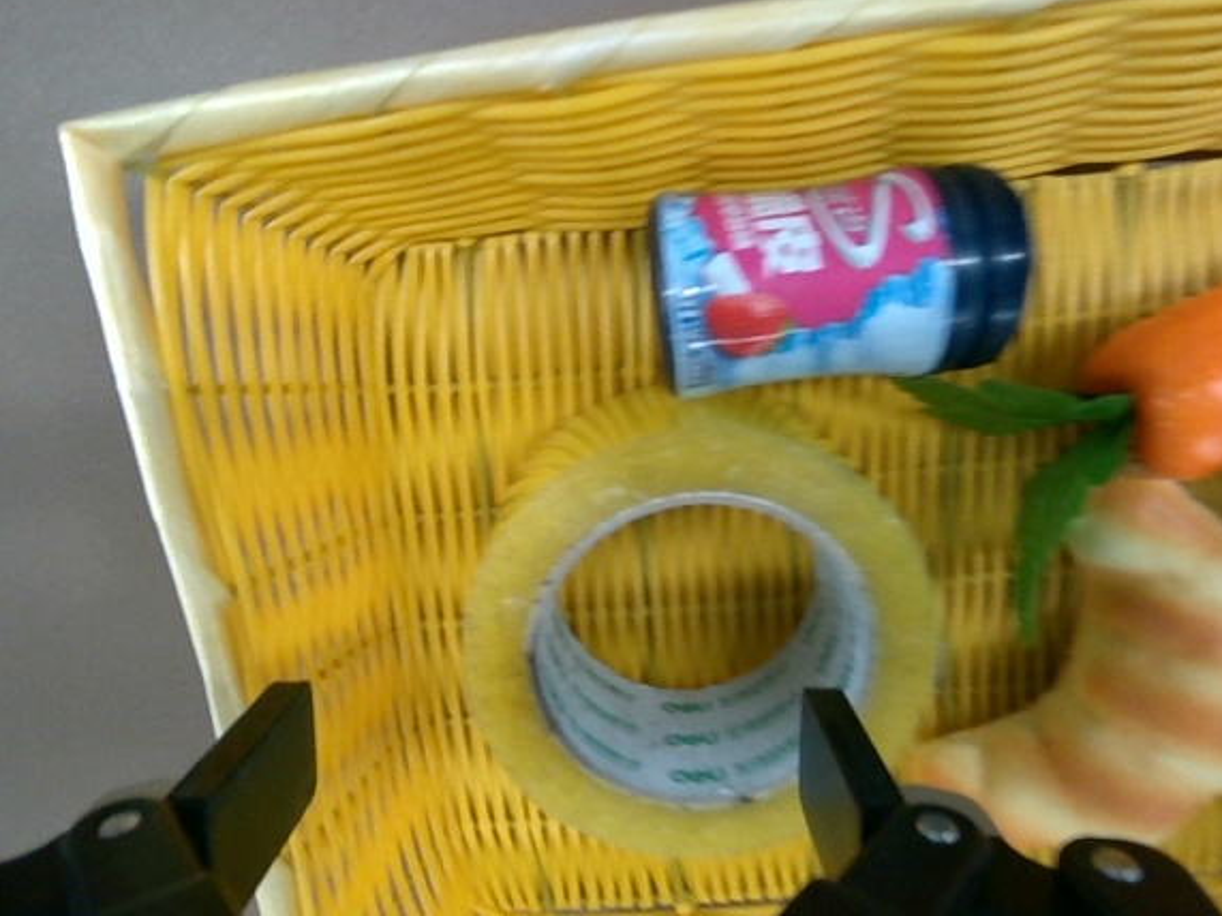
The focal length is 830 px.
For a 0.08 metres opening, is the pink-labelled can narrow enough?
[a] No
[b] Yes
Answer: [b] Yes
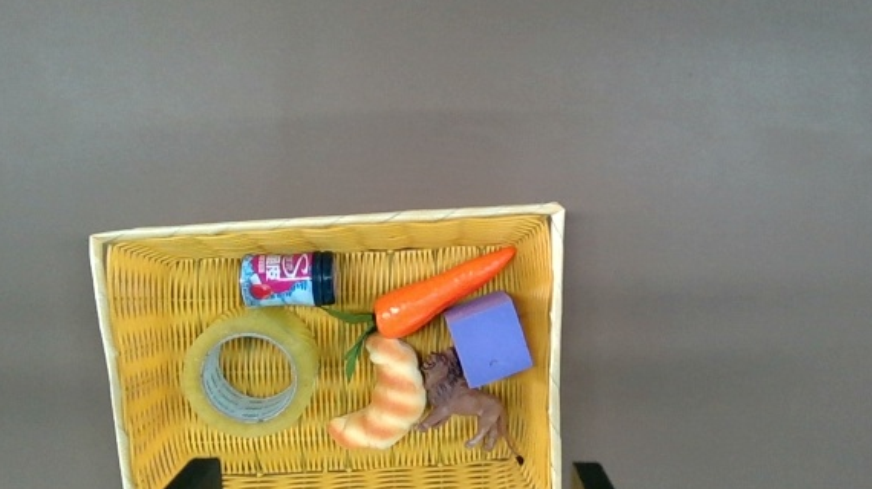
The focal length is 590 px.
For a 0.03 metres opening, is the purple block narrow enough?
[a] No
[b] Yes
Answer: [a] No
